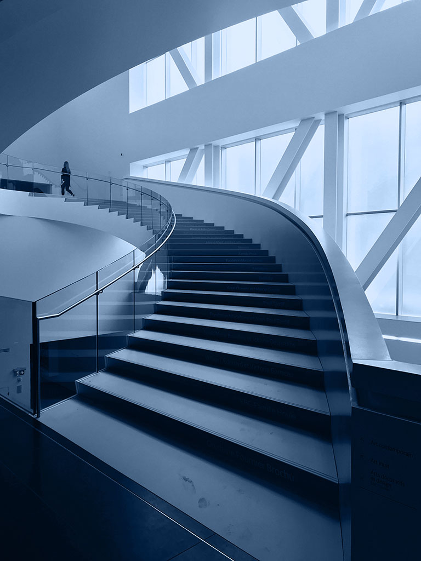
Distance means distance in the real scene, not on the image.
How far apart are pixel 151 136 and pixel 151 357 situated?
13.2 metres

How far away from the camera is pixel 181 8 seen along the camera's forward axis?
466cm

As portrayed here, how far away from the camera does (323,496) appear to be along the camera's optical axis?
8.53ft

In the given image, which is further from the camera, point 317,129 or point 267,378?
point 317,129

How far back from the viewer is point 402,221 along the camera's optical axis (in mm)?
9648

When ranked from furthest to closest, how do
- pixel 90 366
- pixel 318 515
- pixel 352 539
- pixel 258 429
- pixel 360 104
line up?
pixel 360 104
pixel 90 366
pixel 258 429
pixel 318 515
pixel 352 539

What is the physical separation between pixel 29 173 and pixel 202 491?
12.9 meters

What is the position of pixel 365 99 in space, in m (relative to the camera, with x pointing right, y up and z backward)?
(3.85, 4.49, -10.07)

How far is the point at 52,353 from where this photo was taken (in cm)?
456

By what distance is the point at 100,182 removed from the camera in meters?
13.3

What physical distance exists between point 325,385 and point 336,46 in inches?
401

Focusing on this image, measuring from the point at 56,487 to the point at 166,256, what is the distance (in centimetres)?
482

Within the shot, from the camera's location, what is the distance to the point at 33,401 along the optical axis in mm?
4102

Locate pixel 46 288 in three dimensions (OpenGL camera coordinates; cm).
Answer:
(-593, -29, -1469)

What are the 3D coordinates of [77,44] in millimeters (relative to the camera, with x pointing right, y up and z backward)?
(-1560, 2776, -4773)

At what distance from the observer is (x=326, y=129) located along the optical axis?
1101 cm

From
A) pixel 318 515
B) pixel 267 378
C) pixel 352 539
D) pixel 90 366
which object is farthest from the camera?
pixel 90 366

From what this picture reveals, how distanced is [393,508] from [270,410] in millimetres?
1845

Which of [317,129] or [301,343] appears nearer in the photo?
[301,343]

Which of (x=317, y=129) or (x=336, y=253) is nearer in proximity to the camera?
(x=336, y=253)

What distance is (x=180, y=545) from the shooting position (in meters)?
2.28

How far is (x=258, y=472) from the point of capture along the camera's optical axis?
2932 millimetres

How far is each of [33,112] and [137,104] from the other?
12.7 meters
